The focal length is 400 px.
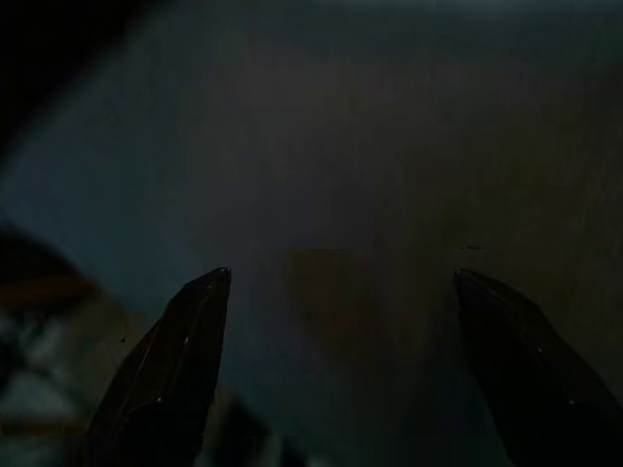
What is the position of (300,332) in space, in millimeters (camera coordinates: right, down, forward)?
(-3, 33, 127)

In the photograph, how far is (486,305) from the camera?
0.09 meters

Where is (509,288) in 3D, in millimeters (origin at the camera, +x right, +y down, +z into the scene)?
(46, 14, 91)

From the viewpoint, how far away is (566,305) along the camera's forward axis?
0.10 metres

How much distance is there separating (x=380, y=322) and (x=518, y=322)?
44mm

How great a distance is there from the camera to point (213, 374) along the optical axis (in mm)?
94

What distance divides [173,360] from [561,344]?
7.3cm

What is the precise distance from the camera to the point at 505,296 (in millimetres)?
88

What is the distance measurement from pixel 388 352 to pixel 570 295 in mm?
50

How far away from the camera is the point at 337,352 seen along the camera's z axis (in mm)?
121

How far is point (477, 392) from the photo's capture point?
9.7 centimetres

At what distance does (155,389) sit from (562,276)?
0.10 meters

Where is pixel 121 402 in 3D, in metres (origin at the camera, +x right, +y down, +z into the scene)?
(-0.032, 0.030, 0.067)

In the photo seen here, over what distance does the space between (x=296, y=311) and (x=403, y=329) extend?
0.04 meters

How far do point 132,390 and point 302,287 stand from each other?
0.07 metres

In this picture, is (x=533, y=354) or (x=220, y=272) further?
(x=220, y=272)

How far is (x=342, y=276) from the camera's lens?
0.13 m

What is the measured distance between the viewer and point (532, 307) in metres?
0.08

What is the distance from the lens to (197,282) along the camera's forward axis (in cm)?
10.1

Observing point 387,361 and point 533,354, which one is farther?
point 387,361
